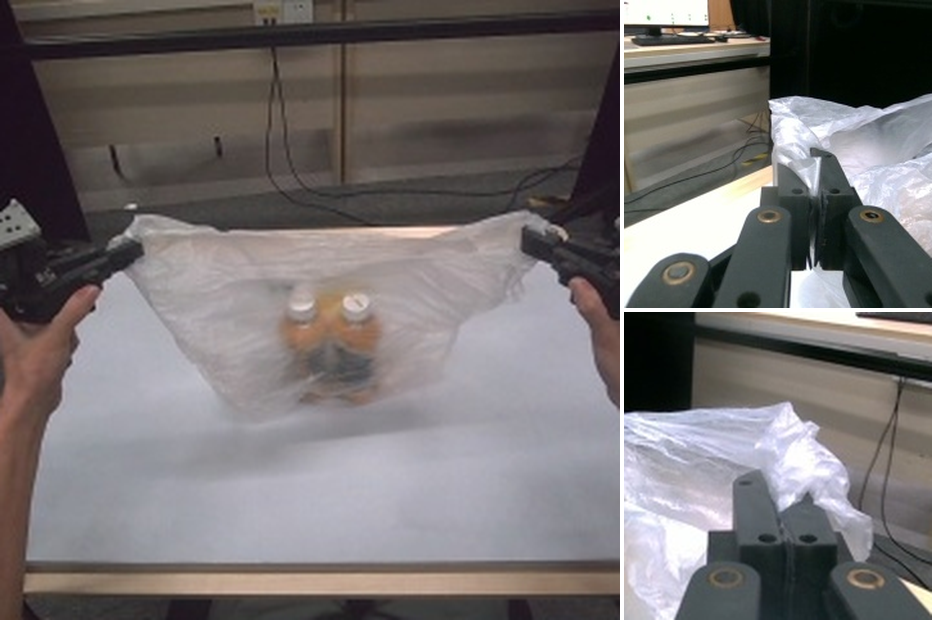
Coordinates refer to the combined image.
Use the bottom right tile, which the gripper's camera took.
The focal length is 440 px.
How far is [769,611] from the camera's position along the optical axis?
0.082 m

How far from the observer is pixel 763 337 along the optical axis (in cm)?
122.2

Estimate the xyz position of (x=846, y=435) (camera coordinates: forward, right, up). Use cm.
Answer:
(163.5, 24.3, 10.9)

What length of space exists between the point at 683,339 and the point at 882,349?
647 mm

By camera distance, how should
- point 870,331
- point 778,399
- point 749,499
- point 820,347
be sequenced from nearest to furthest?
point 749,499 → point 820,347 → point 870,331 → point 778,399

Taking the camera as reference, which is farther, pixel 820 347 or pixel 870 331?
pixel 870 331

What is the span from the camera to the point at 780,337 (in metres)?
1.231

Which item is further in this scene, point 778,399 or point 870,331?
point 778,399

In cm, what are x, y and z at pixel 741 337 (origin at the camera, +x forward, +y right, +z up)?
(127.1, -10.8, 37.1)

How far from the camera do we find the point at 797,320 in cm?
154.3

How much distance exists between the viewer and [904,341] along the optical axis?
4.585 feet

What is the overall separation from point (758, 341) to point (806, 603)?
4.017 ft

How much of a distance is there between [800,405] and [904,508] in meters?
0.634

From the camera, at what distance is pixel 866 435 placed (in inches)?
62.97

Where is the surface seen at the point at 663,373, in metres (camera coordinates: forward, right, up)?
(1.564, -0.418, 0.336)

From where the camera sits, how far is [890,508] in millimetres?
1882

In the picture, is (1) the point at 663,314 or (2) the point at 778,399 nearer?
(1) the point at 663,314

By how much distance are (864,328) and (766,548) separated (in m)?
1.467

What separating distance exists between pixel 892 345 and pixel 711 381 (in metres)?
0.758

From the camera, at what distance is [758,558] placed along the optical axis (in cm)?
8.1

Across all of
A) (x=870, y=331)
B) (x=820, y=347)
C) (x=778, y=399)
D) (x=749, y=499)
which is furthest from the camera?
(x=778, y=399)

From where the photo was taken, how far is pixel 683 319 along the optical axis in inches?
55.64

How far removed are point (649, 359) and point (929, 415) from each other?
3.215 ft
